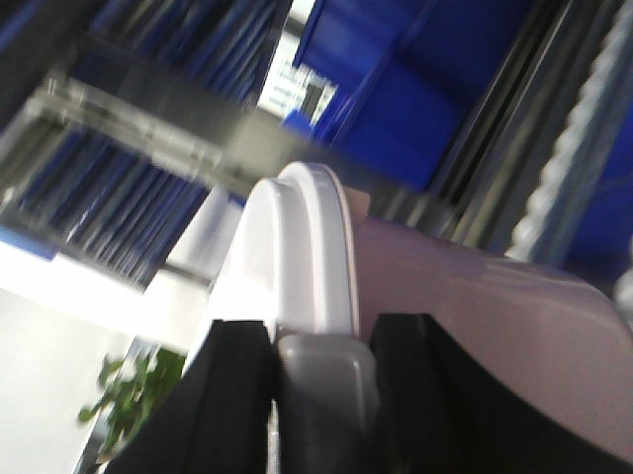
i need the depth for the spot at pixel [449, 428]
7.5 centimetres

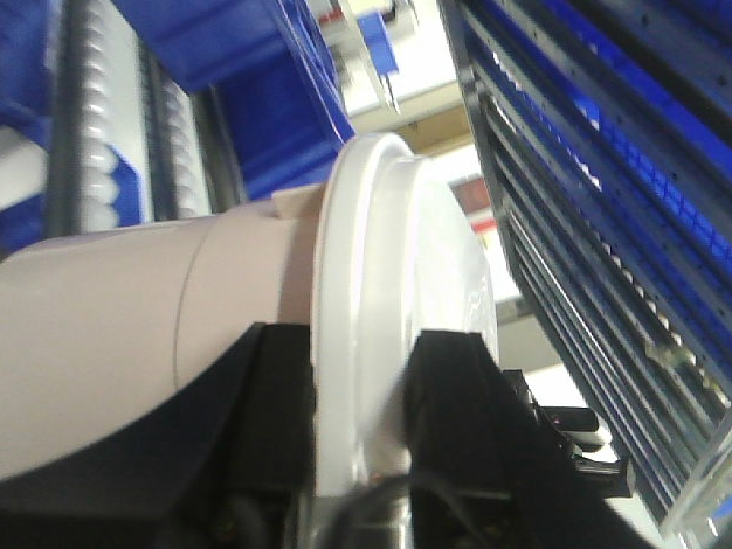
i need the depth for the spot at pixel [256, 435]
8.6 centimetres

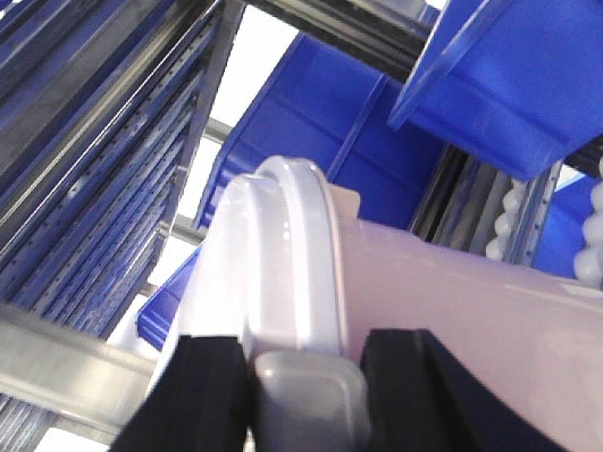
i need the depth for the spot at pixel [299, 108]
86.1 centimetres

